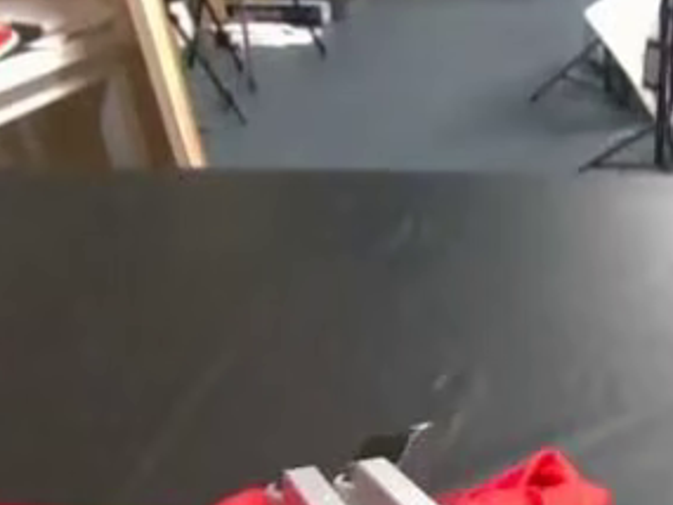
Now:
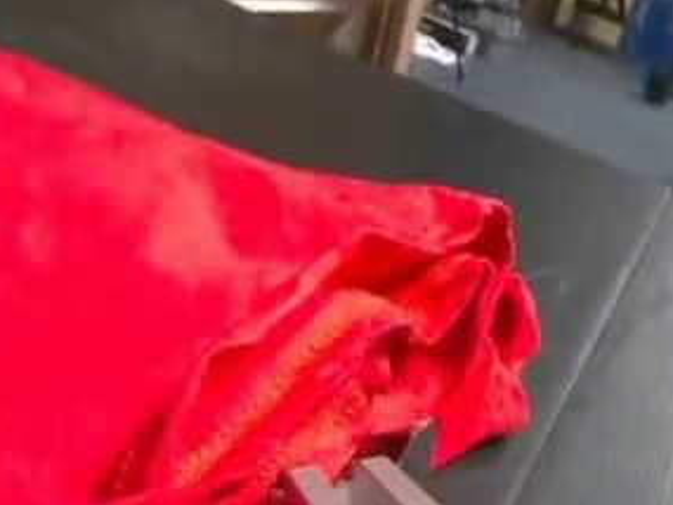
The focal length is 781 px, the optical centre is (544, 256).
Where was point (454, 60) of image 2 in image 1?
[311, 36]
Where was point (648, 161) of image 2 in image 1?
[534, 56]
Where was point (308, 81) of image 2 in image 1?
out of view
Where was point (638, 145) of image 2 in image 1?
[521, 43]
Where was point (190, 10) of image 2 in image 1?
out of view
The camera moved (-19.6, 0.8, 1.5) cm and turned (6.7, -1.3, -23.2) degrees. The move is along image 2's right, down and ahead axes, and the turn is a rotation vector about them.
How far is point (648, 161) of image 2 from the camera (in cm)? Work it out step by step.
In image 1: (534, 56)
Lens distortion: small
Corrected for the turn = (534, 56) rotated by (-6.7, 1.3, 23.2) degrees = (611, 164)
Shift in x = 611 − 648 = -37 px
Pixels from centre = 611 − 544 = 67 px
Depth = (focal length × move right − pixels from centre × move ahead) ÷ shift = (781 × (-19.6) − 67 × 1.5) ÷ (-37) = (-15307.6 − 100.5) ÷ (-37) = -15408.1 ÷ (-37) = 416.4 cm
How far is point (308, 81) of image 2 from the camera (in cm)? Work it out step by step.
In image 1: out of view, so can't triangulate
Estimated depth ≈ 51.4 cm
